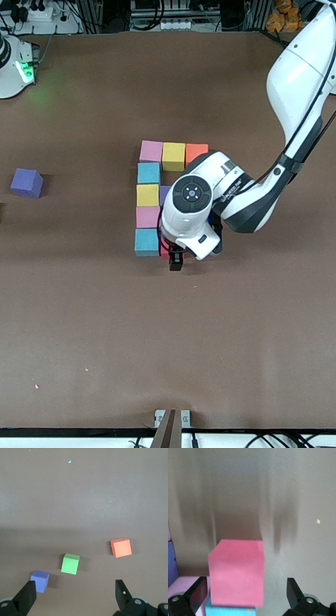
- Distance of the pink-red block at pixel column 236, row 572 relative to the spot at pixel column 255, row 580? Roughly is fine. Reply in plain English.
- From the spot at pixel column 255, row 580 to the pink-red block at pixel column 236, row 572 it is 0.02 meters.
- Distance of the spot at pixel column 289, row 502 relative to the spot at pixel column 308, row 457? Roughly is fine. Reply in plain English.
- From the spot at pixel column 308, row 457 to the spot at pixel column 289, row 502 it is 0.06 meters.
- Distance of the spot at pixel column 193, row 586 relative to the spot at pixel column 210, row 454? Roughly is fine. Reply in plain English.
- From the spot at pixel column 210, row 454 to the spot at pixel column 193, row 586 it is 0.15 meters.
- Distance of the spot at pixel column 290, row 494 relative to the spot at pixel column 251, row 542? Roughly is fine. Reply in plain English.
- From the spot at pixel column 251, row 542 to the spot at pixel column 290, row 494 it is 0.08 meters.
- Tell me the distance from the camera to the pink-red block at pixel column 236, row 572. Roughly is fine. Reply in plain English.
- The camera sees the pink-red block at pixel column 236, row 572 at a depth of 0.13 meters.
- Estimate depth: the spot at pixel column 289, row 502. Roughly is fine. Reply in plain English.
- The range from the camera to the spot at pixel column 289, row 502 is 0.18 meters.
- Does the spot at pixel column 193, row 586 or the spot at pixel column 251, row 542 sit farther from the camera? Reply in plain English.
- Of the spot at pixel column 193, row 586 and the spot at pixel column 251, row 542, the more remote from the camera is the spot at pixel column 251, row 542.
